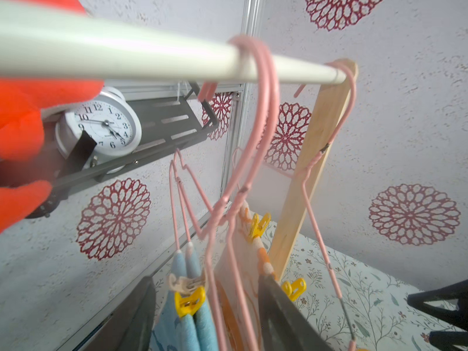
Input: From the viewpoint of someone facing the lens, which side is the yellow clothespin at (300,286) on when compared to the white alarm clock at (104,116), right or left?
Output: Left.
Input: When the wrist drifts left in the image from above the yellow clothespin at (300,286), is it going toward or away from the white alarm clock at (104,116)?
Output: Toward.
Input: If you slide a sheet of paper down over the printed photo from its top edge, which of the white alarm clock at (104,116) or the yellow clothespin at (300,286) gets hidden first?
Output: The white alarm clock.
